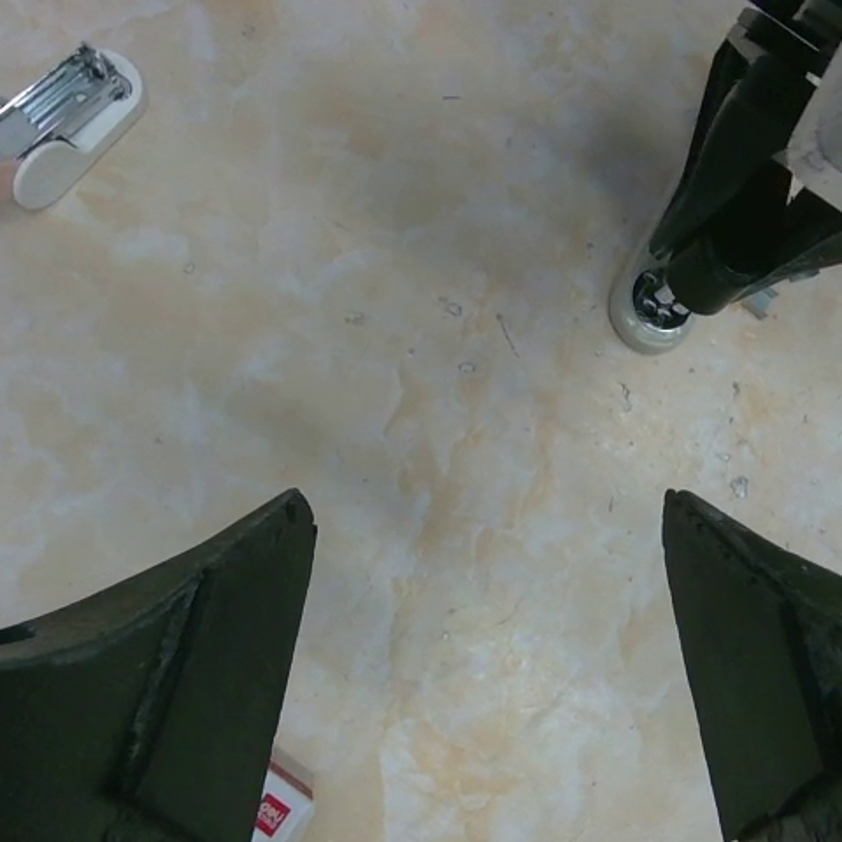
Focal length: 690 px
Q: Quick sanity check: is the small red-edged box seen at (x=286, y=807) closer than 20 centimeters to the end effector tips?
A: Yep.
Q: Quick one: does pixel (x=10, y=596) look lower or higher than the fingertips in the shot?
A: Lower.
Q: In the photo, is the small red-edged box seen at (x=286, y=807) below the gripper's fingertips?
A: Yep.
